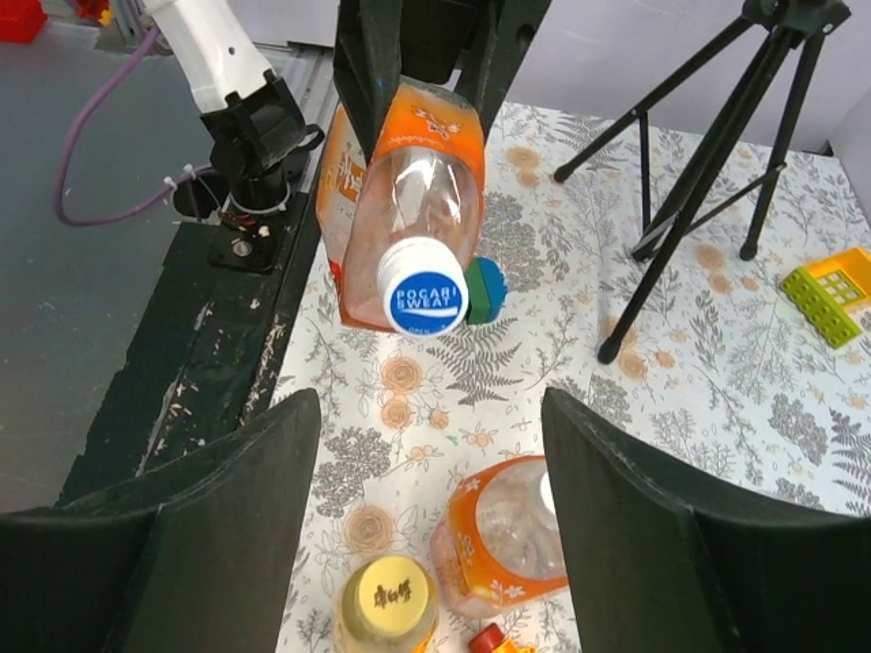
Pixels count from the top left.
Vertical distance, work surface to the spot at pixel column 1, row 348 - 0 cm
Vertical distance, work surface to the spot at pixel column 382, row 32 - 34 cm
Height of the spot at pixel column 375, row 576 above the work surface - 22 cm
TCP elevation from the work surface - 33 cm
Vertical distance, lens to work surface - 46 cm
